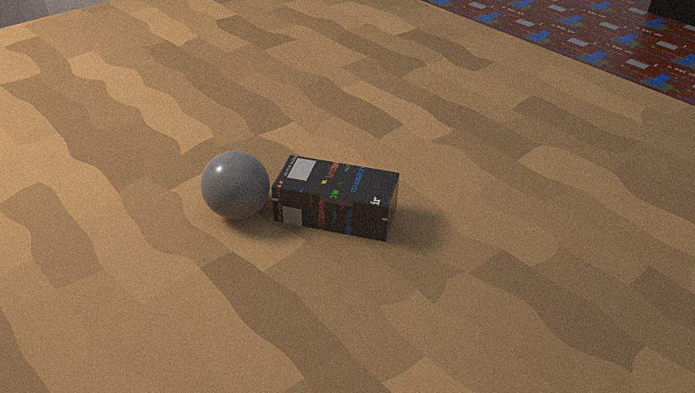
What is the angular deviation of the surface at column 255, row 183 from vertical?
roughly 28 degrees
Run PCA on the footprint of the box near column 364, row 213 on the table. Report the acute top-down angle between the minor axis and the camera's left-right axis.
roughly 77 degrees
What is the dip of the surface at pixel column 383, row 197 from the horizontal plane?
roughly 0 degrees
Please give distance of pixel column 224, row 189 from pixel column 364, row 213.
roughly 3.3 inches
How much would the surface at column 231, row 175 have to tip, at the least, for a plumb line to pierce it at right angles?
roughly 37 degrees
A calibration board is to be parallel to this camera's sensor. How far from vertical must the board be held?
roughly 39 degrees
